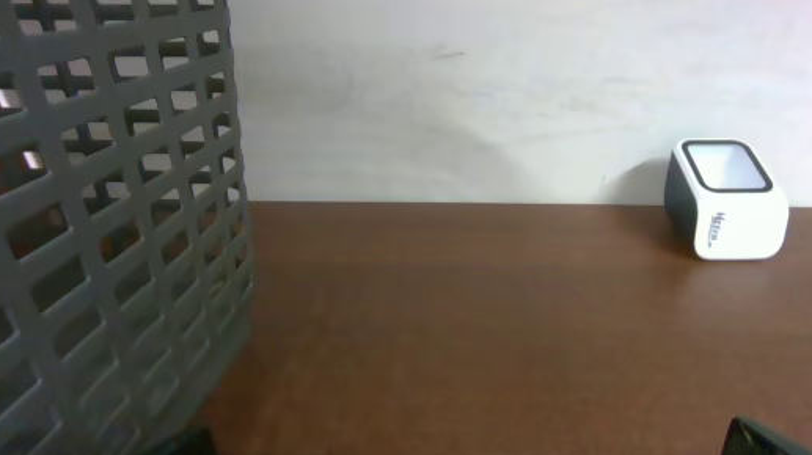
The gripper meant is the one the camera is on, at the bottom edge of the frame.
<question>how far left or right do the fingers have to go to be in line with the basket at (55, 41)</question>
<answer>Left 0.149 m.</answer>
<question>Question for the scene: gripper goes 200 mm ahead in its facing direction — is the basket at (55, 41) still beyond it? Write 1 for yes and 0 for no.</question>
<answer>0</answer>
